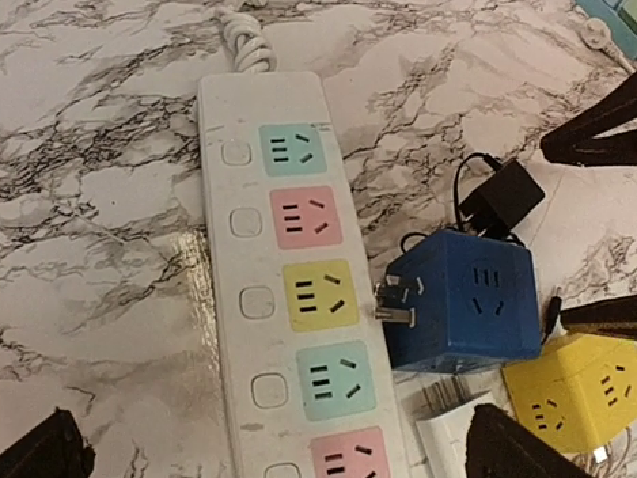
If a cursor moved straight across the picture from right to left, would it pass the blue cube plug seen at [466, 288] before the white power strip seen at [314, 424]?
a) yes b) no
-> a
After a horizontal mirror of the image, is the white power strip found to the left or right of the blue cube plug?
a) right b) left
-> a
